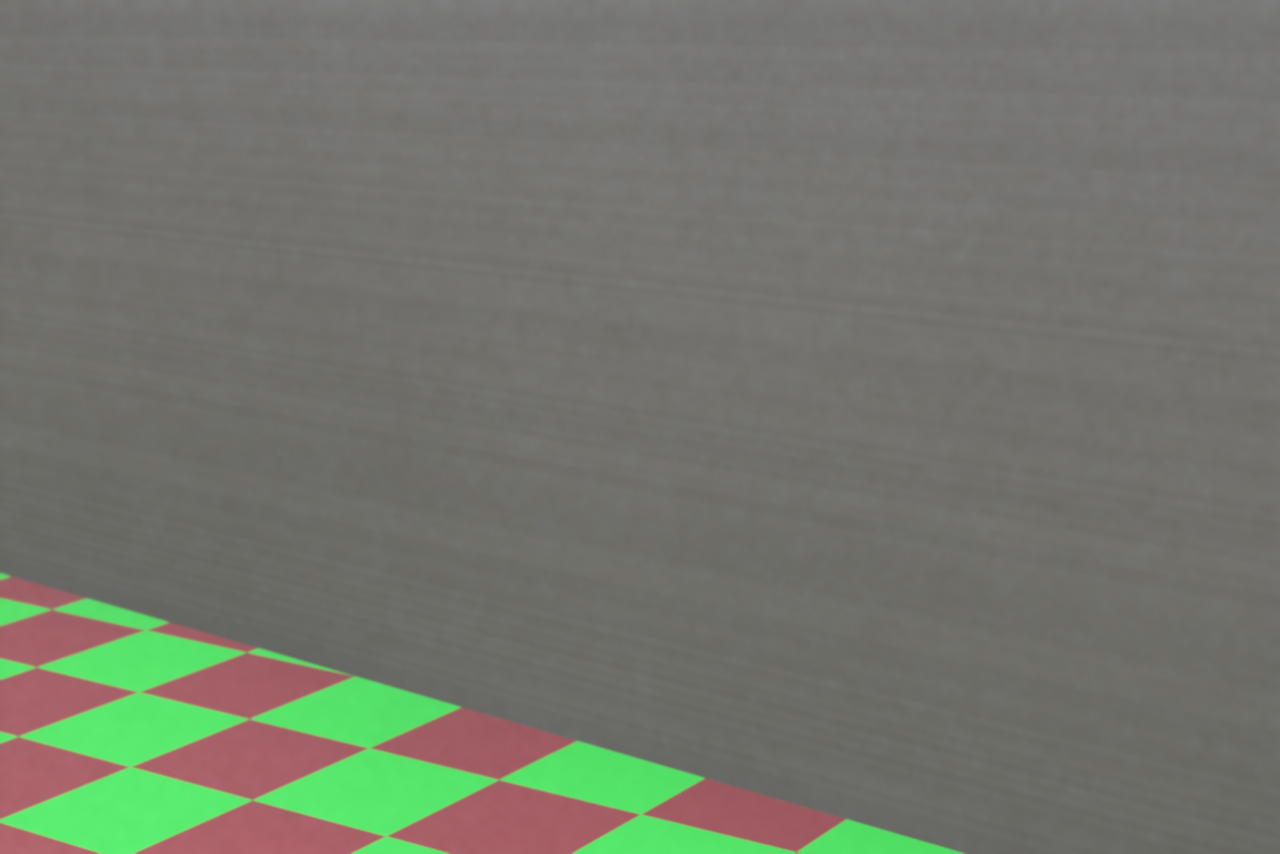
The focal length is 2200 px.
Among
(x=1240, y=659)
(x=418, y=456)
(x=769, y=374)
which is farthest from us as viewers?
(x=418, y=456)

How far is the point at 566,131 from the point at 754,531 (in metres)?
0.043

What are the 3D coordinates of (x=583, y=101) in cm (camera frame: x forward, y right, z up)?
(21.0, -0.5, 3.1)

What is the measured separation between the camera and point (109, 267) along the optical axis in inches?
10.40

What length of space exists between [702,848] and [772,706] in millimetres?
17

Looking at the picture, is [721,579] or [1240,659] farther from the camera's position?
[721,579]

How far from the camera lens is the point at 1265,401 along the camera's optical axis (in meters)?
0.169

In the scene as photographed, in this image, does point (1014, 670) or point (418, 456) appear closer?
point (1014, 670)

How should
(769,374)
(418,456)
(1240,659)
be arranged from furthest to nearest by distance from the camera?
(418,456), (769,374), (1240,659)

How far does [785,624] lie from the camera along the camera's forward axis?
204mm

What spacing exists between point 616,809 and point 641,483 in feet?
0.102

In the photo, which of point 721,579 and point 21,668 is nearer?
point 721,579

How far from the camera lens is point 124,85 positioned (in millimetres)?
256

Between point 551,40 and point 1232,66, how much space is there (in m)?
0.070

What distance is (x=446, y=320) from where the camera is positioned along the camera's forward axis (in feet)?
0.745

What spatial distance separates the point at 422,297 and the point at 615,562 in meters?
0.036

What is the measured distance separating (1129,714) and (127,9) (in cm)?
14.2

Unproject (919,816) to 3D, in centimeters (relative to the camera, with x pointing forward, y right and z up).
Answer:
(19.7, 2.5, -3.5)

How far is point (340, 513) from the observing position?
24.3 centimetres

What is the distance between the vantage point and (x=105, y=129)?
260 mm

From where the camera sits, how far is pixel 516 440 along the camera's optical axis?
22.3 centimetres

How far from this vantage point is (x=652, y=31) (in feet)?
0.665

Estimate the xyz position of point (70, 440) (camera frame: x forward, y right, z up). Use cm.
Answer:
(27.6, -7.1, -0.2)
